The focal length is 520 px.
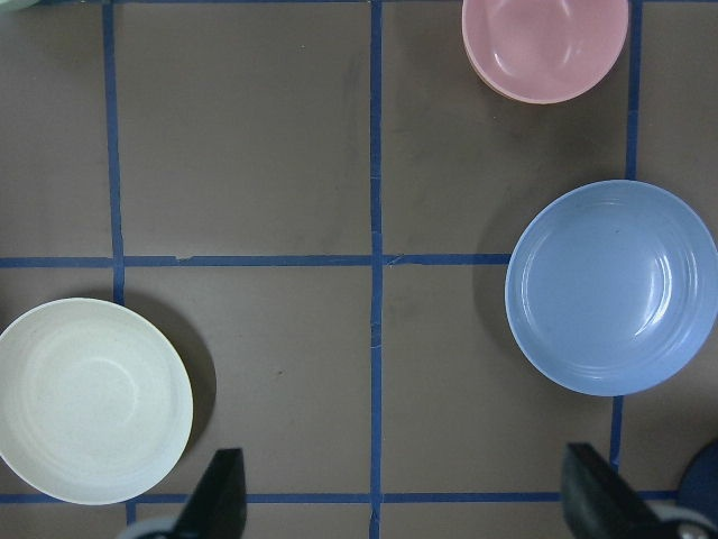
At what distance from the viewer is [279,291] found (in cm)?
50.2

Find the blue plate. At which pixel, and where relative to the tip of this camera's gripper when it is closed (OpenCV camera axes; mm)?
[611,288], offset (227, -40, 338)

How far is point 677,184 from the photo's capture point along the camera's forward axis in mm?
491

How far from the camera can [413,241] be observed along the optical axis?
49.7 centimetres

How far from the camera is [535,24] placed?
0.468 meters

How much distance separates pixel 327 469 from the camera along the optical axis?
52.2cm

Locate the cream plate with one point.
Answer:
(90,400)

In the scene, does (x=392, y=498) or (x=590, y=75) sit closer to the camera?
(x=590, y=75)

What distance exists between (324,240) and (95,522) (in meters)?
0.371

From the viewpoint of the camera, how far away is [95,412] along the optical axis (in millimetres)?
510

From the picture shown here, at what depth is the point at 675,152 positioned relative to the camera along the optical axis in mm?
488

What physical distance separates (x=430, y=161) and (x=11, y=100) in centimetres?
39.4

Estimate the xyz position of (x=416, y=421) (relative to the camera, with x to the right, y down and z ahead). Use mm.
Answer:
(55, 150, 516)

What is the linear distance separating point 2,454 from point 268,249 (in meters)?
0.320

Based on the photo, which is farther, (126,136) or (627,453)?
(627,453)

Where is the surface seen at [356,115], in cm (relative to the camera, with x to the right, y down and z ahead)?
(-0.5, -14.3, 48.4)

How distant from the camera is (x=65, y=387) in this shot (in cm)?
50.7

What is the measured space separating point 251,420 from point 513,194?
0.335 metres

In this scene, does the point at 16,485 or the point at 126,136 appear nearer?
the point at 126,136
